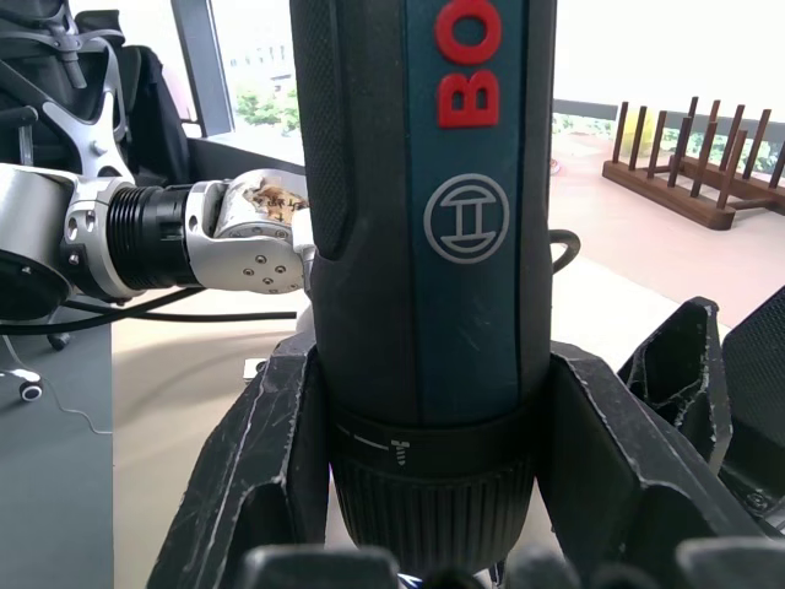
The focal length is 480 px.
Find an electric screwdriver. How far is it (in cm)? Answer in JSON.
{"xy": [426, 95], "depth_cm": 5.9}
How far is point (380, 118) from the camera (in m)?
0.060
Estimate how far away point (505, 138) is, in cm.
6.2
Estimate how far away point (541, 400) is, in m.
0.080
